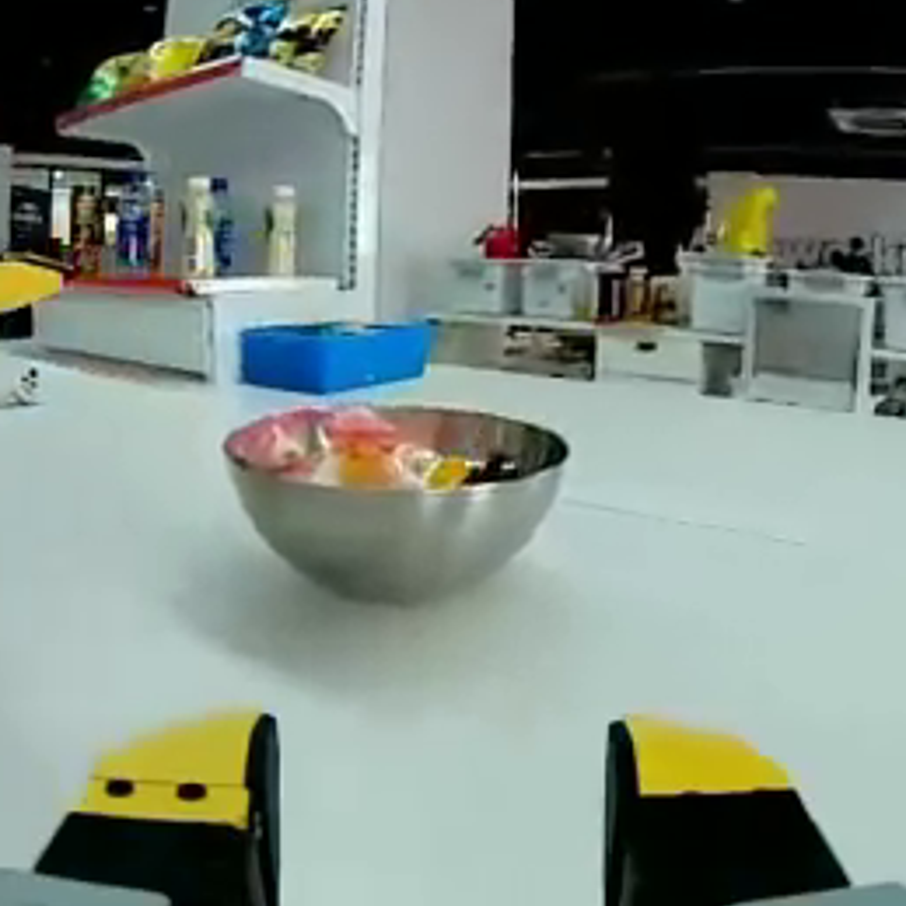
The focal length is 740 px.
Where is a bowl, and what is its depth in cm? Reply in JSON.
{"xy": [372, 547], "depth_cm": 34.7}
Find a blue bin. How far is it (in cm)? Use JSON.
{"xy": [302, 355], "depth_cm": 108.8}
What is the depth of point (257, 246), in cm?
144.8
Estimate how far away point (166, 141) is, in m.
1.534
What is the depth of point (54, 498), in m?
0.546
